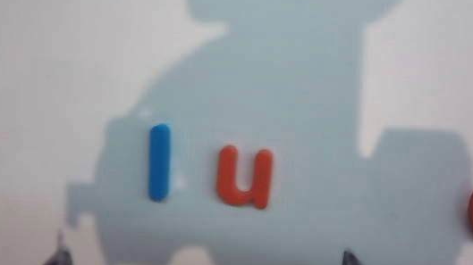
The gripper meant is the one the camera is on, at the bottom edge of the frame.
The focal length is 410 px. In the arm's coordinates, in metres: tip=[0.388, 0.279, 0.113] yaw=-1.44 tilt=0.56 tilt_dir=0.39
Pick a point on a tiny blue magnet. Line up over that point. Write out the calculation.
Tiny blue magnet: at (159, 153)
Going straight down, the gripper lands at: (250, 192)
Offset right in the image ≈ -0.038 m
Offset up in the image ≈ 0.015 m
Image right, in the arm's axes = (cos(yaw), sin(yaw)) = (cos(-1.44), sin(-1.44)) = (0.130, -0.991)
Image up, in the arm's axes = (-sin(yaw), cos(yaw)) = (0.991, 0.130)
Move = offset right × image right + offset up × image up = -0.038 × (0.130, -0.991) + 0.015 × (0.991, 0.130) = (0.010, 0.040) m
Goal = tip + move = (0.388, 0.279) + (0.010, 0.040) = (0.398, 0.319) m
Distance to move = √(0.010² + 0.040²) = 0.041 m
Lined up to begin with (within 0.02 m)? 0.041 ≥ 0.02, so no
